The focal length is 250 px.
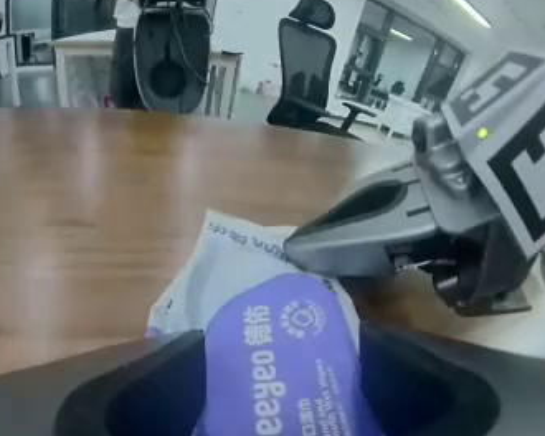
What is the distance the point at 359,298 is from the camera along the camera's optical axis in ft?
0.60

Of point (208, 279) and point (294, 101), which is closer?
point (208, 279)

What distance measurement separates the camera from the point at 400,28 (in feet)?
11.58

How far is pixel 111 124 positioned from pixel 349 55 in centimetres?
461.1

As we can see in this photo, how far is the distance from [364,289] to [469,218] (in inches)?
4.51

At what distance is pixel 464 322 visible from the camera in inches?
7.17

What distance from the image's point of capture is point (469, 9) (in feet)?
6.81

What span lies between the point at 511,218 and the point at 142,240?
224mm

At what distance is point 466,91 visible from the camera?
0.12 metres

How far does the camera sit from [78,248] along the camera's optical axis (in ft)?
0.53

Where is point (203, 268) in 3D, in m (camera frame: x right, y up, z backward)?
(-0.043, -0.032, -0.153)

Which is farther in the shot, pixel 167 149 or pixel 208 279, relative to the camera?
pixel 167 149

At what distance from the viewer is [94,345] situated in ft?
0.38

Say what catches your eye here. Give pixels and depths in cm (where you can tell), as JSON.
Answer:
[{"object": "pack", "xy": [243, 268], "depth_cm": 15.8}, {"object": "lid", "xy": [281, 385]}]

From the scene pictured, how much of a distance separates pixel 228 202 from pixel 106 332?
6.15 inches

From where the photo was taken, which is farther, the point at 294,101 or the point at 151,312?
the point at 294,101

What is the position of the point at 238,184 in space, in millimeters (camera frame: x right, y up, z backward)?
(-38, 38, -274)

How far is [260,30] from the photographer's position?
3.04 m
